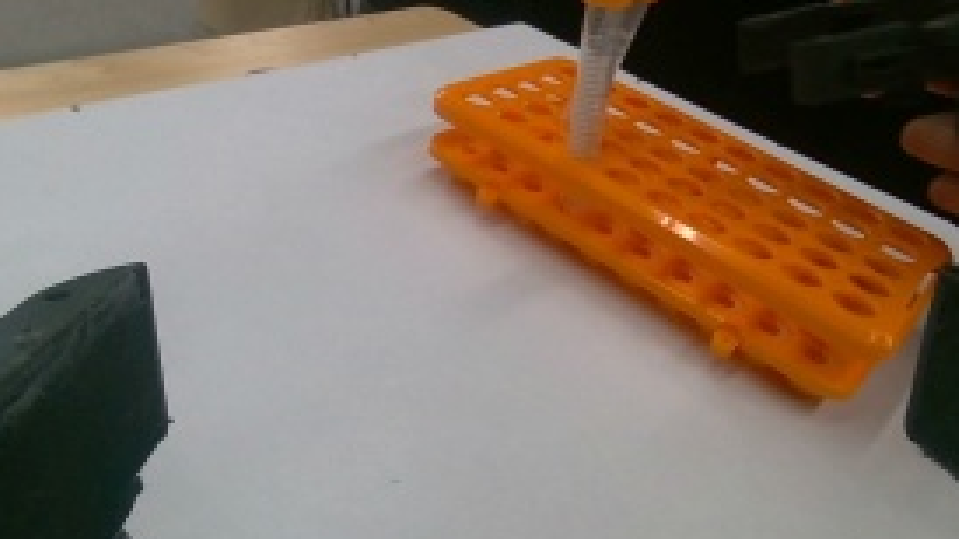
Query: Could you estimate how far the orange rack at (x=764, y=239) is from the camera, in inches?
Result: Its depth is about 13.1 inches.
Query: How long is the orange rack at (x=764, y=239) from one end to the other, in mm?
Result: 239 millimeters end to end.
